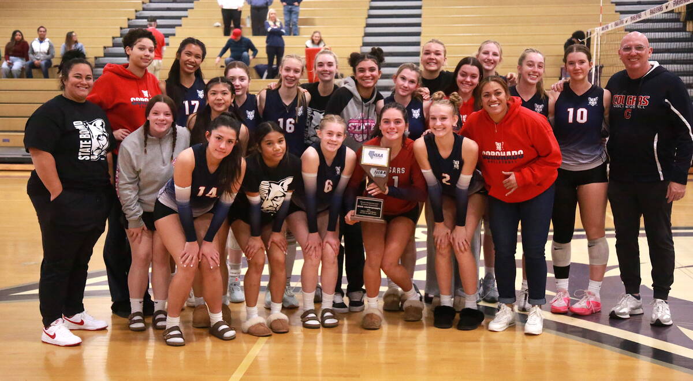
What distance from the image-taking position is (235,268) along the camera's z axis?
4.71 meters

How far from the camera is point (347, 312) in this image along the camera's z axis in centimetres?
439

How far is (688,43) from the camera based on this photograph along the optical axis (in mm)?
10953

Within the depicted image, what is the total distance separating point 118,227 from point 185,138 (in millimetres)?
724

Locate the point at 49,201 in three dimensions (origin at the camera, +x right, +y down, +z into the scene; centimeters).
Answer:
(-162, 6, 365)

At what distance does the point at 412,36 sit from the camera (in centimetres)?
1466

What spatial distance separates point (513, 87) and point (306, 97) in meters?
1.35

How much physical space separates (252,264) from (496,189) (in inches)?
59.4

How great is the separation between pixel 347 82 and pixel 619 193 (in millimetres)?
1841

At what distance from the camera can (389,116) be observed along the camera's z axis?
395 cm

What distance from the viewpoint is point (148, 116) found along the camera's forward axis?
3816 mm

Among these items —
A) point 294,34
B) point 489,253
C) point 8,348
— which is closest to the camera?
point 8,348

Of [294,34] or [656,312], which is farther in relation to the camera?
[294,34]

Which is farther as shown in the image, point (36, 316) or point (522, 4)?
point (522, 4)

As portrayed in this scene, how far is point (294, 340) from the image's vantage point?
380cm

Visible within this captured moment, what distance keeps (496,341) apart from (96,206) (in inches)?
93.7

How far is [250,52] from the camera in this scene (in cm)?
1382

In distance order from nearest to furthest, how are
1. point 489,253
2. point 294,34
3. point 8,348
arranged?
point 8,348
point 489,253
point 294,34

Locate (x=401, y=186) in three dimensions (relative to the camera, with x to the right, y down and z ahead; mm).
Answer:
(337, -27, 4125)

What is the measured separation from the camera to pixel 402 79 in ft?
13.9

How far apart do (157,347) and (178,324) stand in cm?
18

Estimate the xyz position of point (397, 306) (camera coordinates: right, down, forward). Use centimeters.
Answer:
(33, 77, 442)

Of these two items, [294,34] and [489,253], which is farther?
[294,34]
